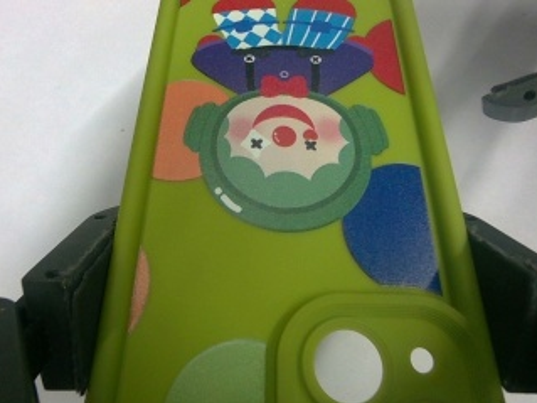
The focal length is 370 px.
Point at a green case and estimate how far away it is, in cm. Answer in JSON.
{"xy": [292, 297], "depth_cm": 6.6}
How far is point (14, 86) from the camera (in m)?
0.175
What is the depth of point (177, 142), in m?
0.081
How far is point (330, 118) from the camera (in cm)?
8.2
